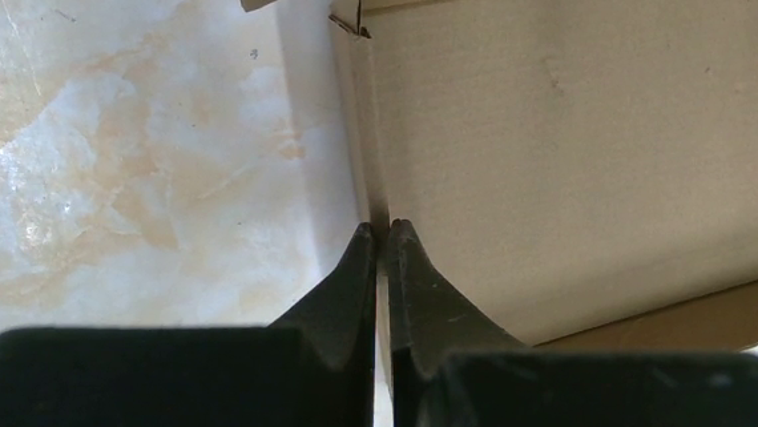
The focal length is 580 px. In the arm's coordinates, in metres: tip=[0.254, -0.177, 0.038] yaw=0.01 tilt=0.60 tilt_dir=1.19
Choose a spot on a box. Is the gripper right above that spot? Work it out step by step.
Box: at (633, 107)
Going straight down, the gripper lands at: (371, 208)
Gap right in the picture ≈ 0.087 m
Gap up in the picture ≈ 0.024 m
Picture right, in the arm's axes = (cos(yaw), sin(yaw)) = (cos(0.01), sin(0.01)) = (1.000, 0.010)
Picture up, in the arm's axes = (-sin(yaw), cos(yaw)) = (-0.010, 1.000)
Move = gap right × picture right + gap up × picture up = 0.087 × (1.000, 0.010) + 0.024 × (-0.010, 1.000) = (0.087, 0.025) m
Target = tip + move = (0.254, -0.177) + (0.087, 0.025) = (0.341, -0.152) m
Distance to move = √(0.087² + 0.025²) = 0.091 m
Lined up (within 0.02 m)? 0.091 ≥ 0.02, so no
